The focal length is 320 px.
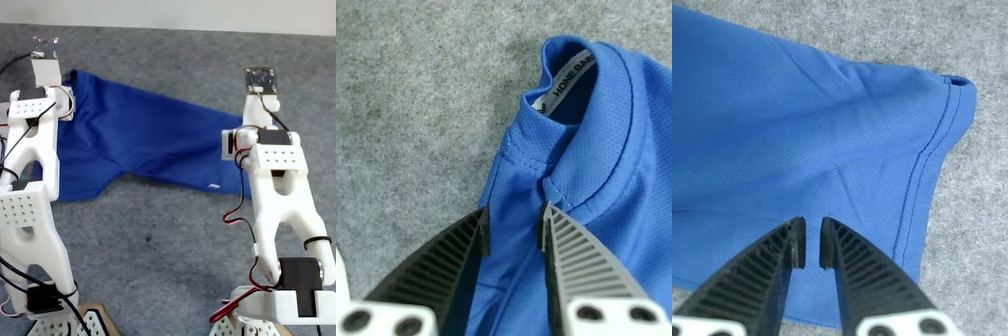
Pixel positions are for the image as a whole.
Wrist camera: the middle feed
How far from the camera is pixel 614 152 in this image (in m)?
0.119

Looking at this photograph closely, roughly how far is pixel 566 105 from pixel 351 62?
0.099 meters

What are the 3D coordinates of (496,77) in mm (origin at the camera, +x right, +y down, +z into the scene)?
(-3, -41, 144)

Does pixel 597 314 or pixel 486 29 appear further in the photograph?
pixel 486 29

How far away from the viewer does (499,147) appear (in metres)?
0.138

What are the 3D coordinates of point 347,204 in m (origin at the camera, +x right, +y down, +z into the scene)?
(-0.072, 0.017, 0.147)

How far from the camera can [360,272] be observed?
0.145 m

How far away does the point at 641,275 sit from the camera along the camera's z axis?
0.125m

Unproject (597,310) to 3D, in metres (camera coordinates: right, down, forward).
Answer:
(0.022, 0.033, 0.075)

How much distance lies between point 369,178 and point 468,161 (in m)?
0.046

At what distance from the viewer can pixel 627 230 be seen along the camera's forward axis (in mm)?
123

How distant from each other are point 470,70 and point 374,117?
4.9 centimetres

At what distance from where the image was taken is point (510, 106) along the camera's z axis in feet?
0.472

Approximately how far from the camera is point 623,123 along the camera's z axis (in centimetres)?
11.9

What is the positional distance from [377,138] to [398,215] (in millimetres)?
36

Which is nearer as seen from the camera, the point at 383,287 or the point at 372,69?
the point at 383,287

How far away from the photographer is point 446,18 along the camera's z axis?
14.4 centimetres

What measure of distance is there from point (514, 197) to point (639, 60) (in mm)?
74

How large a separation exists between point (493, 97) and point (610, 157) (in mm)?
58

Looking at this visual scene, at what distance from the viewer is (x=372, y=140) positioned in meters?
0.146

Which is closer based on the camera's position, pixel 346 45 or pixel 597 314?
pixel 597 314
